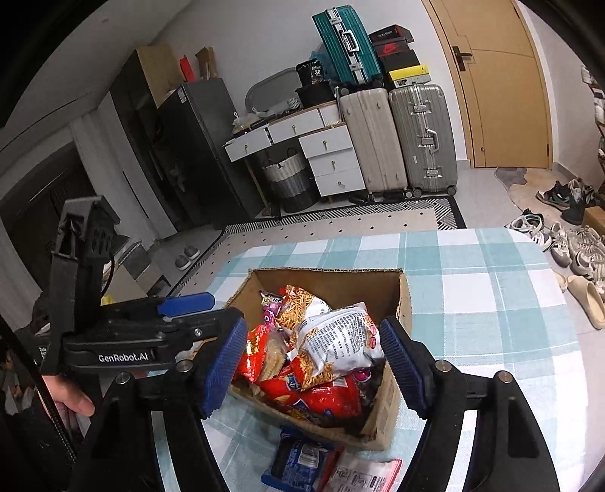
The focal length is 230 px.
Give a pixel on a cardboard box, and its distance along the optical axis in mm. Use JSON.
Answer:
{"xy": [400, 302], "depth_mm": 180}

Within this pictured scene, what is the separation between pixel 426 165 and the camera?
1.279m

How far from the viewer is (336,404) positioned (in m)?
0.157

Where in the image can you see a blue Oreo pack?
[298,465]

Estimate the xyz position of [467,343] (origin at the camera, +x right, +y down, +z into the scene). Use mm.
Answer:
(183, 97, 217)

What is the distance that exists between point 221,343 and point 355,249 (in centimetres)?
37.6

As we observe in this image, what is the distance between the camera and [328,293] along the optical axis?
27.2 centimetres

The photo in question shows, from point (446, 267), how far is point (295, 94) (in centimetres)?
188.6

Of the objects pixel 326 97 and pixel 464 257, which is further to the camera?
pixel 326 97

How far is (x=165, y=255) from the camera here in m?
2.322

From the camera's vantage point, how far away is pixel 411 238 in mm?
406

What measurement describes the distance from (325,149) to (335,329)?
5.035 feet

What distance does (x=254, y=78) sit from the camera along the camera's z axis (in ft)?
5.086

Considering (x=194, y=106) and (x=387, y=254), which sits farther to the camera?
(x=194, y=106)

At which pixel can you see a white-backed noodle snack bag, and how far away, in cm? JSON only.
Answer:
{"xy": [337, 344], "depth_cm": 16.8}

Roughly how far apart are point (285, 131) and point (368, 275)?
1555 millimetres

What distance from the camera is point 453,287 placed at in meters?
0.287

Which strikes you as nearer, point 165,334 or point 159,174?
point 165,334

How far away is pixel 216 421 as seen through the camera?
0.241m

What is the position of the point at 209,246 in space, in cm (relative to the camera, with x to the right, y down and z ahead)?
(-96.5, -13.3, 200.0)
